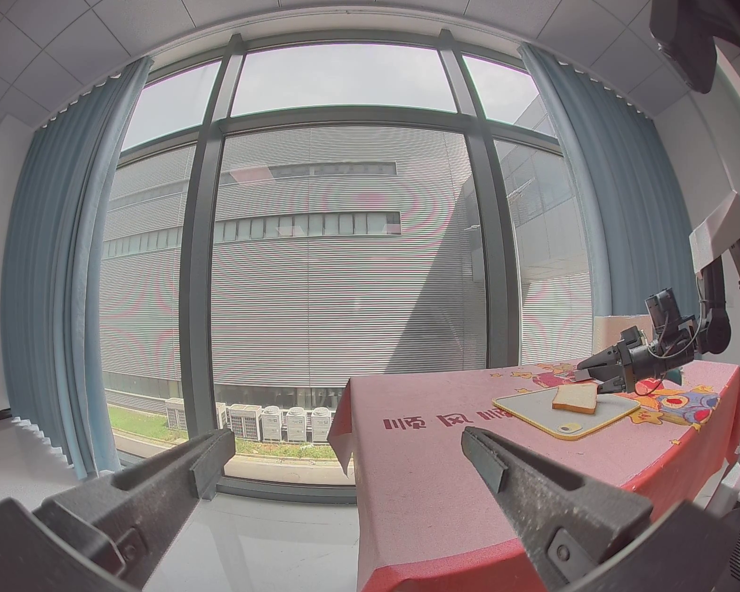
Tell me how far into the scene the spot at (377, 107) sits, measured from the camera. Tell me briefly.
112.2 centimeters, roughly.
I want to know how far the spot at (462, 257) is from the camera. Answer in a sentence.
It's 115.6 centimeters away.
Camera-wise, the spot at (543, 248) or the spot at (162, 345), which is closer? Tell me briefly.
the spot at (162, 345)
What's the spatial distance between the spot at (377, 107) and the spot at (462, 257)? Tell me briefly.
88.5 centimeters
Need depth of the spot at (380, 502) from the camera. Tell me briefly.
About 17.9 centimeters.
Along the viewing direction, how far away is the spot at (242, 290)? Tell me briefly.
98.9 centimeters from the camera.
I'd like the distance from the camera to the spot at (180, 149). Tell me briefly.
Depth: 94.6 centimeters.
